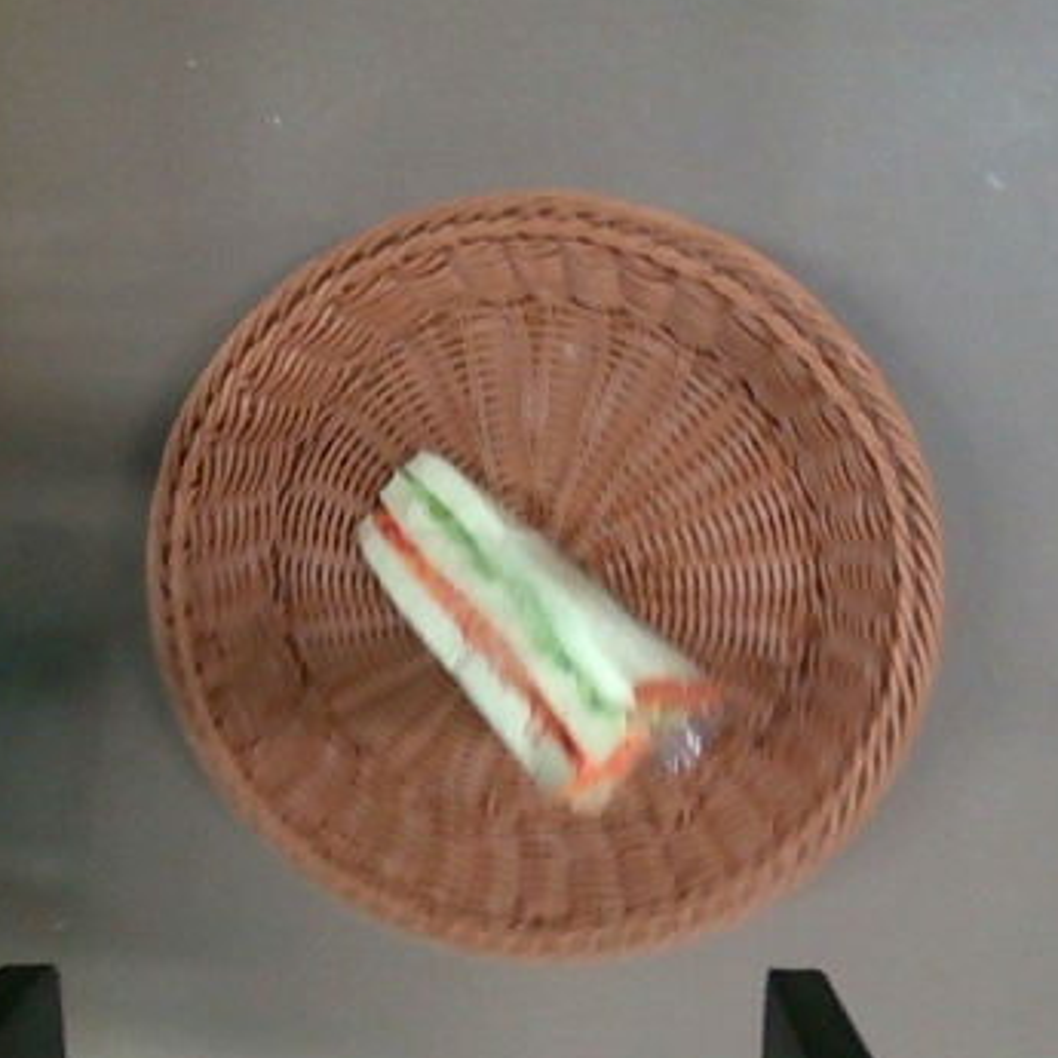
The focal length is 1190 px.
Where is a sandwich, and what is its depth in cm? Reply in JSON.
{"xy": [525, 636], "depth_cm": 40.0}
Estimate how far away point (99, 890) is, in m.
0.56
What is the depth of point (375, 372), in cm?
46.4
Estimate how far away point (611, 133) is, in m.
0.44
